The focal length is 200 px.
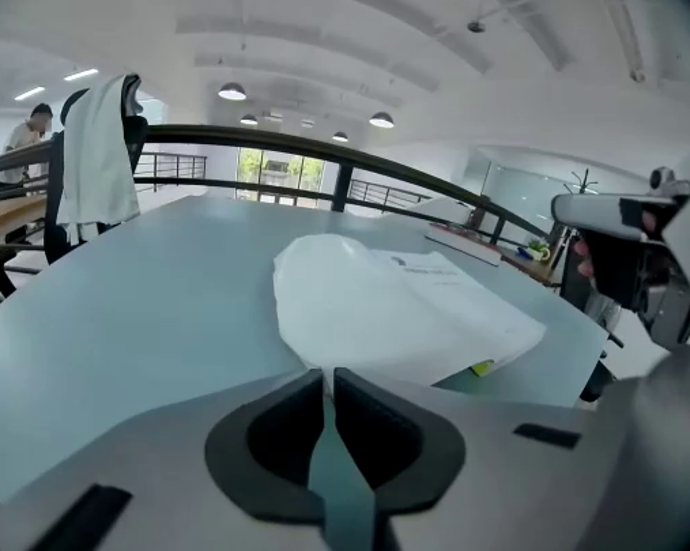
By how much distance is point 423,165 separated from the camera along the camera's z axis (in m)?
4.479

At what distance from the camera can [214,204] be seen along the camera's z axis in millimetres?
537

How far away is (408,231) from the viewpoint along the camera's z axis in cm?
74.7

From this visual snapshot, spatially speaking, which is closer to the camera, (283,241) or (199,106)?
(283,241)

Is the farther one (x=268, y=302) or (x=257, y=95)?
(x=257, y=95)

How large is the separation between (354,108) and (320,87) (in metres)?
1.143

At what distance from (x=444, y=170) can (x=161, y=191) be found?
20.960 feet

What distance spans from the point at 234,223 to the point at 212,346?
351 mm

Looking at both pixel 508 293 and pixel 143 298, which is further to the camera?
pixel 508 293

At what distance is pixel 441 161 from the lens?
4.026m

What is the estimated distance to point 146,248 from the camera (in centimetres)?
23.7

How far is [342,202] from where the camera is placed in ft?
3.138

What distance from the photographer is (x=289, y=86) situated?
4.027 metres

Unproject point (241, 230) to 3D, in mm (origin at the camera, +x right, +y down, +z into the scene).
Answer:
(-212, -93, 386)

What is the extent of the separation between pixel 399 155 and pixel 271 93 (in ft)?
12.824

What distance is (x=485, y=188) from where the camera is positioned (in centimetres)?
433.3

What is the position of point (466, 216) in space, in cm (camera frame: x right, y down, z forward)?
(211.5, -100.6, 323.3)

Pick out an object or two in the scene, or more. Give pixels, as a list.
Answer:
- book [403, 305]
